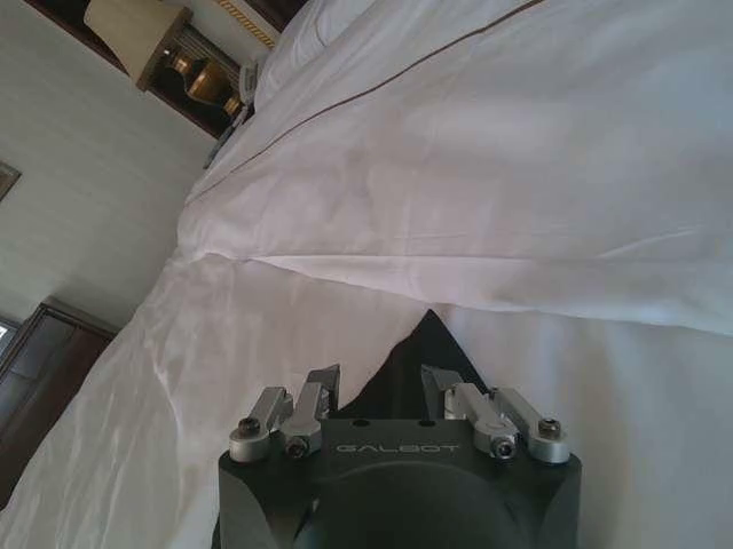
Query: What distance is the spot at pixel 478,160 from the camera at? Report lengths in centimeters.
Result: 26.1 cm
Query: Give the depth of the spot at pixel 624,500 relative to the camera. Report lengths in centimeters.
Result: 17.1 cm
Query: The spot at pixel 464,192 closer than the spot at pixel 189,523?
Result: yes
Query: Less than 200 cm between the lens and the spot at pixel 126,205?
Result: no
Query: How far is the spot at pixel 624,500 located from the spot at pixel 478,160? Report lengths in centimeters.
Result: 18.2 cm
Query: Between the spot at pixel 714,472 and the spot at pixel 236,122, what's closest to the camera?
Result: the spot at pixel 714,472
Query: How far are the spot at pixel 189,523 and the spot at pixel 236,122 from each other? Report lengths in centimeters.
Result: 195.2 cm
Query: Distance from the spot at pixel 126,205 to the spot at pixel 464,192? Report lengths in centimeters.
Result: 333.6 cm
